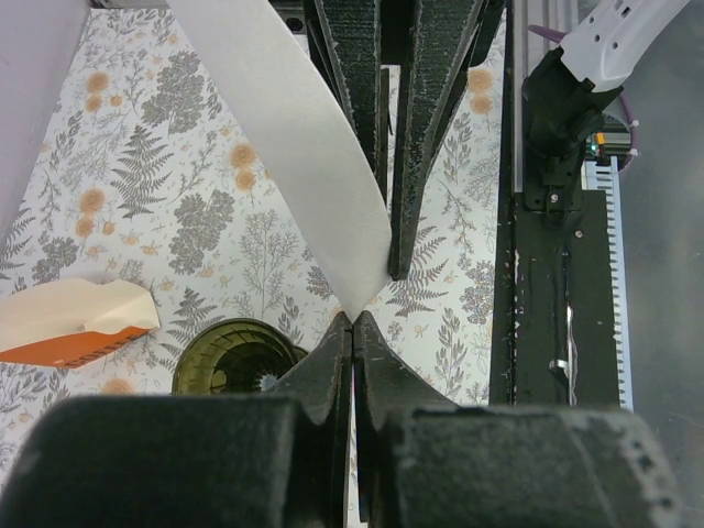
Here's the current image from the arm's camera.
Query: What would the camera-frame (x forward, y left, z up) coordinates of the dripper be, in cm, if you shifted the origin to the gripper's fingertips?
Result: (22.9, 10.8, -6.1)
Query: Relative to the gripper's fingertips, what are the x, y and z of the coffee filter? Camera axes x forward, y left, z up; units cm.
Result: (-4.4, 1.3, 5.2)
